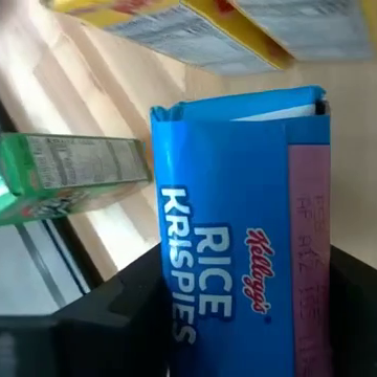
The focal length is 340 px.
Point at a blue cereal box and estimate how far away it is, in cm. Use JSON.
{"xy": [239, 231], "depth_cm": 6.9}
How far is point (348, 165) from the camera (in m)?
0.178
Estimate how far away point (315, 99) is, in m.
0.069
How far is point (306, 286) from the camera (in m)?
0.072
